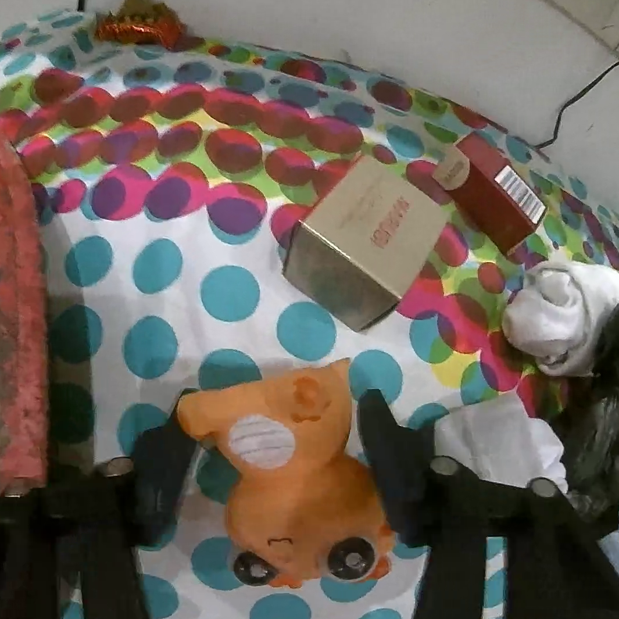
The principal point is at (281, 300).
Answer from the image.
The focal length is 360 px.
Where is the orange plush toy located with respect to the camera? Answer as x, y, z in m, with axes x right, y down, z forward. (0.005, 0.043, 0.089)
